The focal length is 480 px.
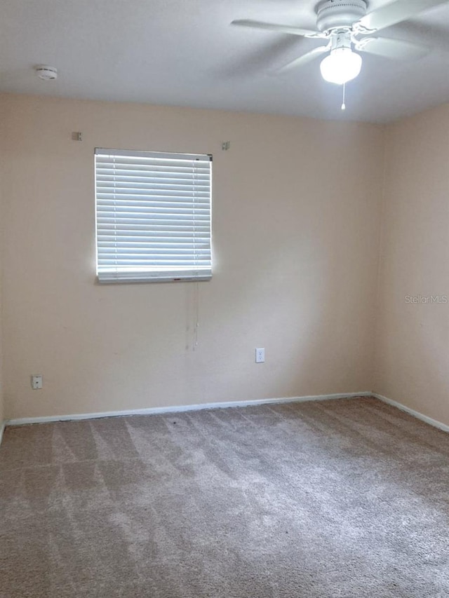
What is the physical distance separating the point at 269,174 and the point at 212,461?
227cm

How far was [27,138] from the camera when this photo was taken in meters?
3.38

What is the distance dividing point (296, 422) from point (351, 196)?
196 cm

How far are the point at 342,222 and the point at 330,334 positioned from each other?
0.98 m

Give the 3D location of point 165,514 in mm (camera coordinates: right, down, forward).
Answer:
(-292, 1062, 2387)

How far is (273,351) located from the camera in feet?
13.4

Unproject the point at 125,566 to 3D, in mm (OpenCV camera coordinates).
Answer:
(-411, 1106, 2002)

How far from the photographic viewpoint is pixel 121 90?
3.23 m

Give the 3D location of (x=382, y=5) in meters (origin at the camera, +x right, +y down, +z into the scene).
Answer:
(0.67, -1.25, 2.06)

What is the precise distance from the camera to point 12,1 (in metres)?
2.00

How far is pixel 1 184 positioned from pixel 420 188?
3117mm

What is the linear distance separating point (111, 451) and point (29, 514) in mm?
766

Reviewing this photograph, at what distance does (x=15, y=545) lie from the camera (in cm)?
213

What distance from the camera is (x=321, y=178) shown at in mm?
4082

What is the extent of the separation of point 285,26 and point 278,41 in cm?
44

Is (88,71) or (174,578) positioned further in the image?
(88,71)

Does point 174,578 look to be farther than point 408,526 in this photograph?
No

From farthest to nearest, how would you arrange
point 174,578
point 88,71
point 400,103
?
point 400,103 → point 88,71 → point 174,578

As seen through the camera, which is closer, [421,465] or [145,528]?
[145,528]

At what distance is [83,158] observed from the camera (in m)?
3.51

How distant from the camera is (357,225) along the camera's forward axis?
166 inches

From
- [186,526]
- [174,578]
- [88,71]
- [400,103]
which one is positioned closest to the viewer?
[174,578]

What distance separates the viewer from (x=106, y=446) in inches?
124
